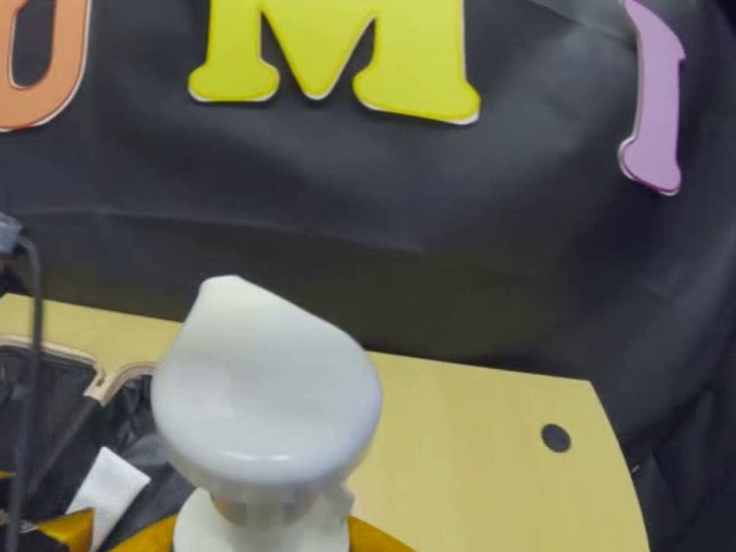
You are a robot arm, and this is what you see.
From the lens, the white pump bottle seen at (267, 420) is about 6.8 cm away.
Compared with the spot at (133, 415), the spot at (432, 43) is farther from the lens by 9.1 cm.
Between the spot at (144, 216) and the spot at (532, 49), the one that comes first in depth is the spot at (532, 49).
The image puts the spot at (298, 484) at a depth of 6.4 cm.
